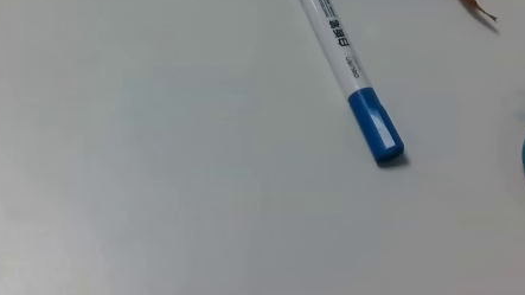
How far must I translate sideways so my jaws align with the pen? Give it in cm. Use signs: + is right.
=> 5.7
How far forward, along the gripper's axis, is the pen from the tips of the jaws? Give it in cm.
=> 26.1
